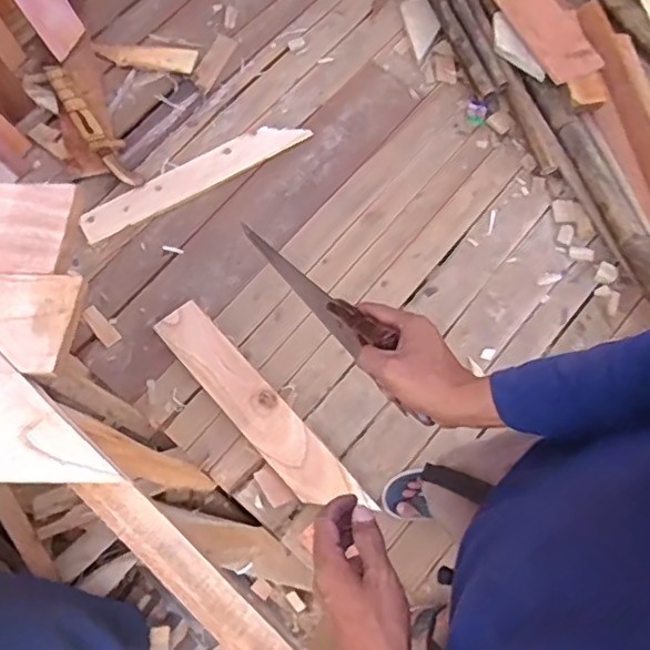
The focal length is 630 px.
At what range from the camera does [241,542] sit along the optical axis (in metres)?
1.63

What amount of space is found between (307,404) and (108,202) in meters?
0.71

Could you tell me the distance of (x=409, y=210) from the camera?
5.336 ft

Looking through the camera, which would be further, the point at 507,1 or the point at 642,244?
the point at 507,1

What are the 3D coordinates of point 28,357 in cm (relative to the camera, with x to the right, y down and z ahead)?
(-32.7, 3.6, 69.5)

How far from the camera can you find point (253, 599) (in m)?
1.62

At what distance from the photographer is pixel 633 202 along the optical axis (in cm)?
150.0

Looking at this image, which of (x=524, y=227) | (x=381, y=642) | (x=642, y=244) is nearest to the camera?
(x=381, y=642)

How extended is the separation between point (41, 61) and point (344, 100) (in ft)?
2.82

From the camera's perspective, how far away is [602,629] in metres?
0.24

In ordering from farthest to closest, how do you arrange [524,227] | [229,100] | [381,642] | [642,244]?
[229,100], [524,227], [642,244], [381,642]

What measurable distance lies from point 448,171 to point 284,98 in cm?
49.4

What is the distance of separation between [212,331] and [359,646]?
3.638ft

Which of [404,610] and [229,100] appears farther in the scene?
[229,100]

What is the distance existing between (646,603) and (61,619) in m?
1.39

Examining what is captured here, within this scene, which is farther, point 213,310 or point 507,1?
point 507,1

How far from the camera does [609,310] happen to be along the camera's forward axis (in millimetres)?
1495

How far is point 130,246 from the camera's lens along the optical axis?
1.58 meters

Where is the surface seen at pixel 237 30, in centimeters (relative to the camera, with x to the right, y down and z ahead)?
(-25.0, -84.6, 181.1)

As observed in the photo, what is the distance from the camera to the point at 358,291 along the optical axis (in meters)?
1.55

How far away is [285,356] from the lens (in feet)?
4.89

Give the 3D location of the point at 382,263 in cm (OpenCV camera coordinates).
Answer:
(14.3, -15.5, 158.3)

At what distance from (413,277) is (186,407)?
2.088ft
